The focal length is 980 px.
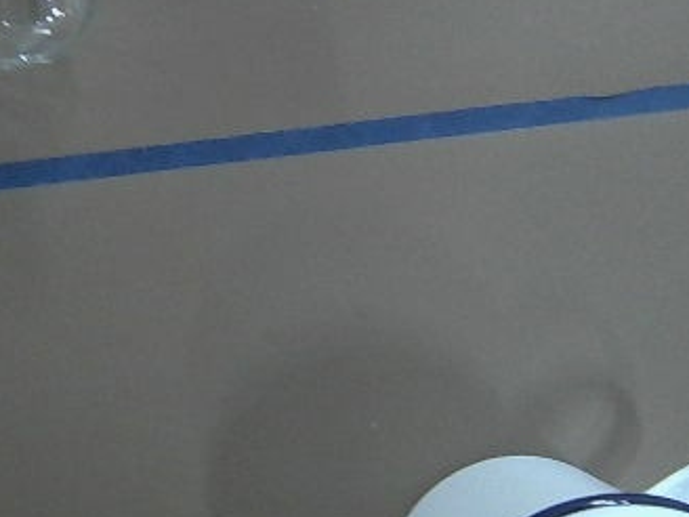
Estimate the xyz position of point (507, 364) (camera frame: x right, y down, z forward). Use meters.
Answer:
(0.060, 0.039, 0.366)

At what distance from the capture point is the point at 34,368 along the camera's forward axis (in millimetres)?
346

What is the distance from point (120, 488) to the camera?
1.143 feet

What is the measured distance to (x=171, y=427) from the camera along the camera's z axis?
351 millimetres

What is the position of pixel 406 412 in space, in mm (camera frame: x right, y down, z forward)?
(22, 56, 361)

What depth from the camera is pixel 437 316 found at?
36.3 centimetres

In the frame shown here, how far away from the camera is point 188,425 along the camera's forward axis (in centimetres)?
35.2

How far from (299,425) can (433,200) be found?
0.315 feet

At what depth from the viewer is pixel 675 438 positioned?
0.373m

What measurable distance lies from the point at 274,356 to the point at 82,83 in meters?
0.122

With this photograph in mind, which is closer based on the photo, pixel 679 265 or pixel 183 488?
pixel 183 488

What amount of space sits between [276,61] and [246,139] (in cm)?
3.1

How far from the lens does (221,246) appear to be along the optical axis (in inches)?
13.95

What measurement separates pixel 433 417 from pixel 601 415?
0.063m

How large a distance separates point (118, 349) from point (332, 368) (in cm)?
7.8

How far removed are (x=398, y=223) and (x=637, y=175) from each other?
0.092 m

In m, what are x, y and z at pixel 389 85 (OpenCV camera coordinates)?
(0.017, -0.064, 0.363)

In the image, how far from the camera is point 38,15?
0.348 meters

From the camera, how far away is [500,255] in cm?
36.7

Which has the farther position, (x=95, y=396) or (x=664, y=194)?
(x=664, y=194)
